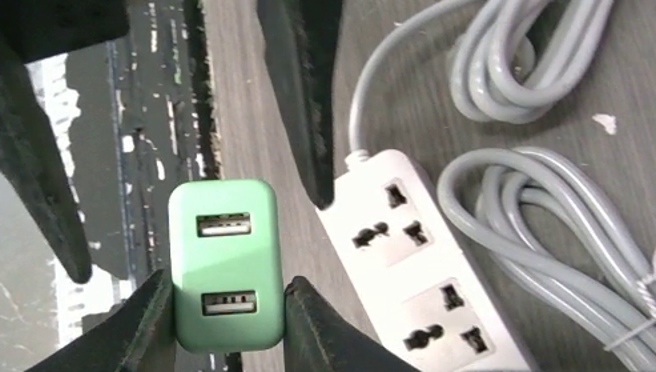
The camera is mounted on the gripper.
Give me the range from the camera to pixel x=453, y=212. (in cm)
25 cm

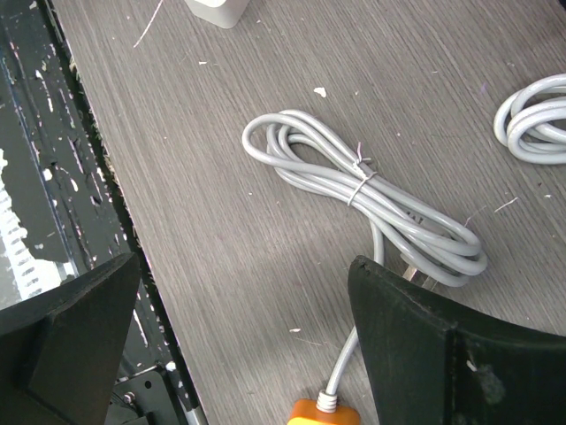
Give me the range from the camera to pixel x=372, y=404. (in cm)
28 cm

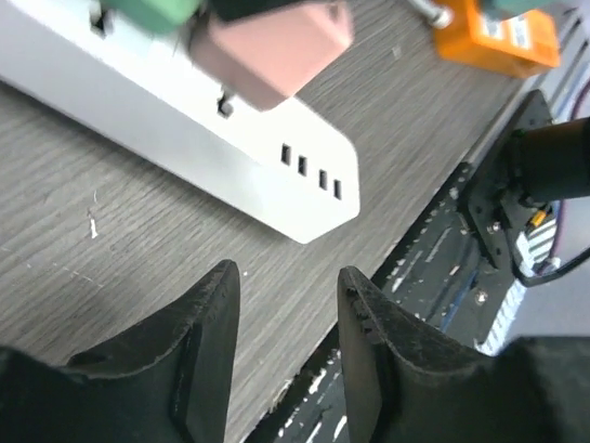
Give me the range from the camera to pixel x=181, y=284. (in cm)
20 cm

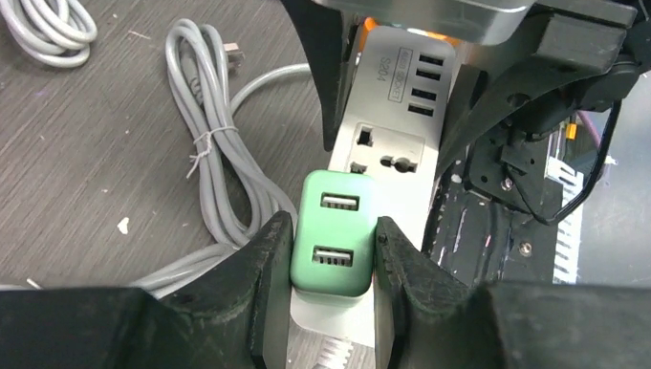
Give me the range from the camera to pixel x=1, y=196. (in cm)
26 cm

